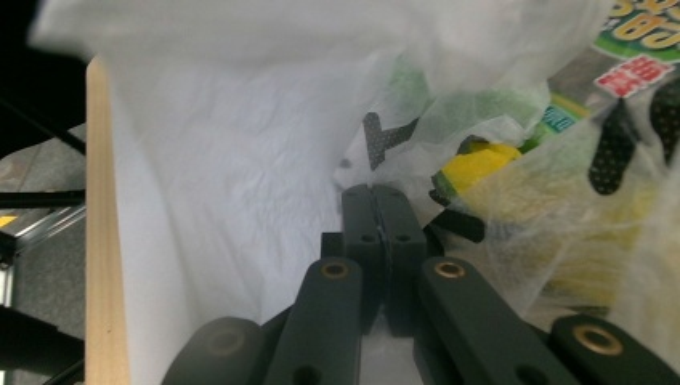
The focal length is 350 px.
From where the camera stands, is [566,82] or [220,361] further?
[566,82]

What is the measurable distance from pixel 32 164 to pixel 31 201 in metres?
0.368

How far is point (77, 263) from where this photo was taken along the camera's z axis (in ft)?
3.613

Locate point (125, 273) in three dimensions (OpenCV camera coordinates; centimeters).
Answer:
(-9.2, 3.5, 14.9)

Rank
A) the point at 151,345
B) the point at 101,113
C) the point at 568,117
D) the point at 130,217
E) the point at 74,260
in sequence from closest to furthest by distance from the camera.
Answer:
the point at 568,117, the point at 151,345, the point at 130,217, the point at 101,113, the point at 74,260

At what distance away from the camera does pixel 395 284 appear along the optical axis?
7.8 centimetres

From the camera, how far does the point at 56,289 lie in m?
1.075

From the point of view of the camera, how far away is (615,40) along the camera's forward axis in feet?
0.401

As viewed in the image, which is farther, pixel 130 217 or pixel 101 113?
pixel 101 113

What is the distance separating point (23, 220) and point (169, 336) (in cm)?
155.2

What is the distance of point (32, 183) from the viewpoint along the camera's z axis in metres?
1.323

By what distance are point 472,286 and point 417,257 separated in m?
0.014

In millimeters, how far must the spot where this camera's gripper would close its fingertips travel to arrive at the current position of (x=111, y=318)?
135

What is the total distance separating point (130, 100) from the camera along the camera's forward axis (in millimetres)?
203

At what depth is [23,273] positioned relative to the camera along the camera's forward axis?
1.144m

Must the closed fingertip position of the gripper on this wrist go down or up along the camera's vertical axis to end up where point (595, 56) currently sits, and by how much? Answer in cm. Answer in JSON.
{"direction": "up", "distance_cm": 5.0}

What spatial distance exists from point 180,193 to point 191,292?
0.051 m

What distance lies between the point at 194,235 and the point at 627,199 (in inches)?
6.07

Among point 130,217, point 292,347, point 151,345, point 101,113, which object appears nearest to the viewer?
point 292,347

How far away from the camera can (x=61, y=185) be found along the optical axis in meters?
1.265

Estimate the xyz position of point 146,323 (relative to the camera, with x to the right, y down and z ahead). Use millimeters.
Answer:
(-75, 51, 135)

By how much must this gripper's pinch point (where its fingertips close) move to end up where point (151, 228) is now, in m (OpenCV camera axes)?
(-0.095, 0.010, 0.046)

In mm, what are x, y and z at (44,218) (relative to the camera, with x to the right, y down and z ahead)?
(-1040, 94, 1218)

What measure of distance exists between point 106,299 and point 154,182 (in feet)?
0.199

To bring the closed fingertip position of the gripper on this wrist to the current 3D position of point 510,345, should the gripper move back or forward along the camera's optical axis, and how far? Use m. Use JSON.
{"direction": "back", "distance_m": 0.061}

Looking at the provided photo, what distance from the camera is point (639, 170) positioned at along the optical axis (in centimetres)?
9.1

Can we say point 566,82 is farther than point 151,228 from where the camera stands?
No
